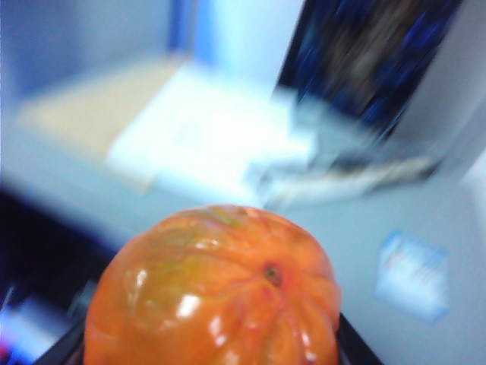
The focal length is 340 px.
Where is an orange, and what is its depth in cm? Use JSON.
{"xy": [216, 293], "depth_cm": 8.0}
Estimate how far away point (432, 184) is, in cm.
39.5
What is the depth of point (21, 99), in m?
0.504
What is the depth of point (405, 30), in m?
0.518
